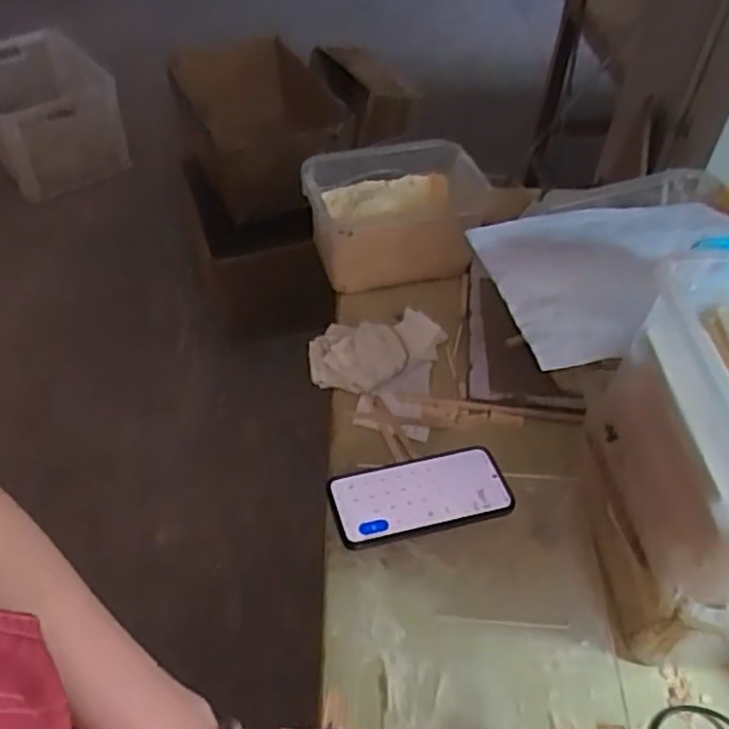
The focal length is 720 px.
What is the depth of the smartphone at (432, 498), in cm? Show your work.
Edge pixels: (333, 516), (504, 477)
True span across the view ≈ 16.4 cm
Apparent span = √((504 − 333)² + (516 − 477)²) = 175 px
Depth = focal length × true span ÷ apparent span = 720 × 16.4 ÷ 175 = 67.5 cm
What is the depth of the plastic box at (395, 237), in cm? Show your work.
Edge pixels: (302, 190), (491, 190)
True span across the view ≈ 27.9 cm
Apparent span = 491 − 302 = 189 px
Depth = focal length × true span ÷ apparent span = 720 × 27.9 ÷ 189 = 106.3 cm
